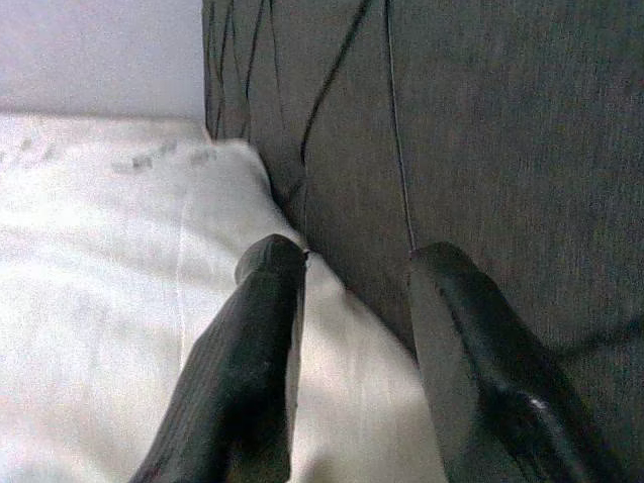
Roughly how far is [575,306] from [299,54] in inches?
12.37

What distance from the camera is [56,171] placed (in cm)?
35.2

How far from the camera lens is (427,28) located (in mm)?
196

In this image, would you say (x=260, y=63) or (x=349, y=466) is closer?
(x=349, y=466)

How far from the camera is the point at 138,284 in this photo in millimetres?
206

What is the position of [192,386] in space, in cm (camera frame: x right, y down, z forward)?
(-1.9, 2.1, 5.9)

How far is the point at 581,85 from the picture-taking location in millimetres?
127

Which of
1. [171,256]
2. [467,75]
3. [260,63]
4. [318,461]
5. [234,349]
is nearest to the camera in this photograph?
[234,349]

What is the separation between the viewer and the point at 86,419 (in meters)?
0.144

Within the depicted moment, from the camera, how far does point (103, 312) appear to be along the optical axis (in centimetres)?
18.6

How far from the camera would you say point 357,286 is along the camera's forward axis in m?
0.286

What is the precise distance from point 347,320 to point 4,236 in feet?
0.701

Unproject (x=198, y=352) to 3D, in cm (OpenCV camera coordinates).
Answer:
(-1.9, 1.7, 6.4)

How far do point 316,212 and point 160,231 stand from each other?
0.137m

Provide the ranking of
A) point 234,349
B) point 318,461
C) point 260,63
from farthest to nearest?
point 260,63
point 318,461
point 234,349

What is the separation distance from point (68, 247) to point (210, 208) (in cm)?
10.1

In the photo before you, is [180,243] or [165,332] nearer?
[165,332]

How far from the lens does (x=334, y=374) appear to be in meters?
0.165

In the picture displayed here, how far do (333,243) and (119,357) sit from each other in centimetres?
18.7

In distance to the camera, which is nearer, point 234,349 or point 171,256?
point 234,349

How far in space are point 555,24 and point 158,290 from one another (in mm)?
198

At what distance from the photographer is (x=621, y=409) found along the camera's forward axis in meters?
0.125

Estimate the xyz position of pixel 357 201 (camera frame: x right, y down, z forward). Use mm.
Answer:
(24, -27, 277)
